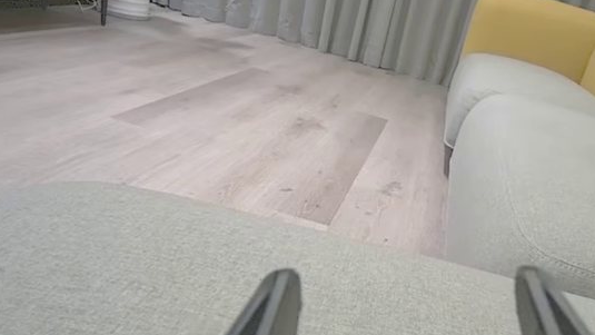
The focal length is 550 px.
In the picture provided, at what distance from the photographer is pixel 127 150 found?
1.49 meters

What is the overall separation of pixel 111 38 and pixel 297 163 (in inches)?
55.33

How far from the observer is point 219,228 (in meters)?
0.42

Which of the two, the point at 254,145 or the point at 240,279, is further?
the point at 254,145

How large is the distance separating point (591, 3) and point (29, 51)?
2.96m

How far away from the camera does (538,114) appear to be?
122.9 cm

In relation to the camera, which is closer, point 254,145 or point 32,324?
point 32,324

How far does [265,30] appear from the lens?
375.0 cm

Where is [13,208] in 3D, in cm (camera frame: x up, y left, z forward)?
(-3.0, 18.9, 40.6)

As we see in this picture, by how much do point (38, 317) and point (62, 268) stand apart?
0.05 meters

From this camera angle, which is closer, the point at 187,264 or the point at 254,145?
the point at 187,264

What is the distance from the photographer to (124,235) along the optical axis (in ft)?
1.27

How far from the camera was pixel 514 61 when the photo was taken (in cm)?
242.2

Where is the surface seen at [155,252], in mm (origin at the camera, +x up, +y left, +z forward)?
(-56, 90, 369)

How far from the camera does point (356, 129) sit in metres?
2.11

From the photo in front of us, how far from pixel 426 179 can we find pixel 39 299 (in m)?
1.51

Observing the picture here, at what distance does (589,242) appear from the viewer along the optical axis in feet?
1.92
